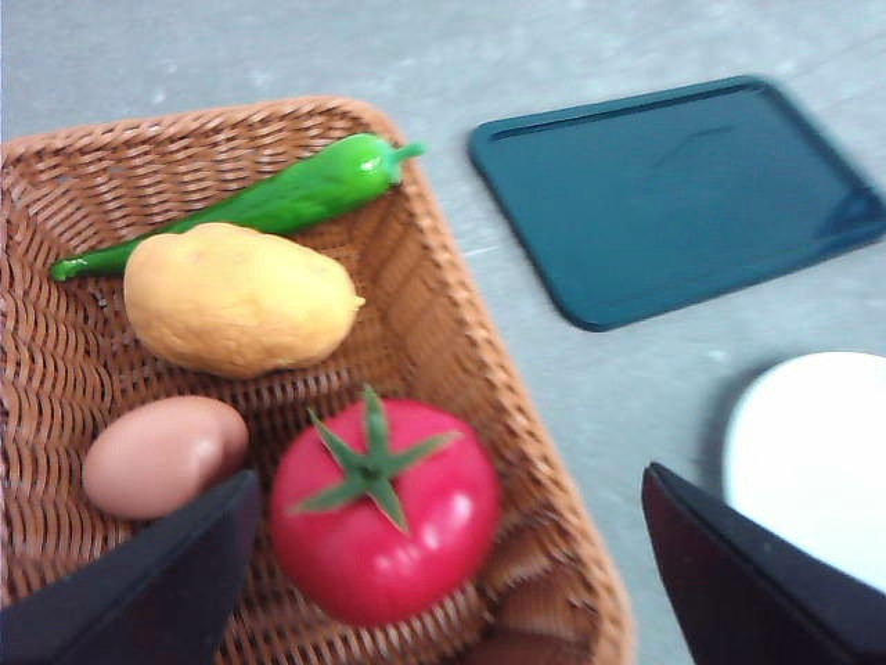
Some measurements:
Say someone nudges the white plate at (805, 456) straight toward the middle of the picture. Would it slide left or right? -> left
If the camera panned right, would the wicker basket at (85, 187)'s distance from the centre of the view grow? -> yes
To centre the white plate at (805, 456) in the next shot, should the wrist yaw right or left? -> right
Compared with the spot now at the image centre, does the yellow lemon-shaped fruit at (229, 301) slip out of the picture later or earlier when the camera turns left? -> later
